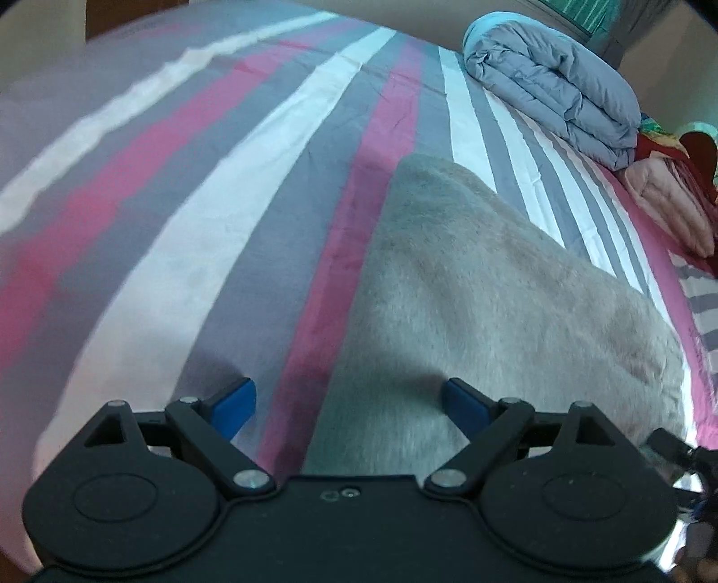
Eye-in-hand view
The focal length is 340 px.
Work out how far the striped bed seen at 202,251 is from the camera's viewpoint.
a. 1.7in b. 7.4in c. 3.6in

b. 7.4in

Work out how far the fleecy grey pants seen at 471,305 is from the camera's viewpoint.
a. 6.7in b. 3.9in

a. 6.7in

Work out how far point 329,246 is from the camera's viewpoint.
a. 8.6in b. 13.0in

a. 8.6in

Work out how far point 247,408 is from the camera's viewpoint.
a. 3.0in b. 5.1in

b. 5.1in

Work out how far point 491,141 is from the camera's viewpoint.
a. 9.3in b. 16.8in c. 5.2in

b. 16.8in

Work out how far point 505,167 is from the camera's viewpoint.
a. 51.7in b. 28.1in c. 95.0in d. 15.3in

d. 15.3in

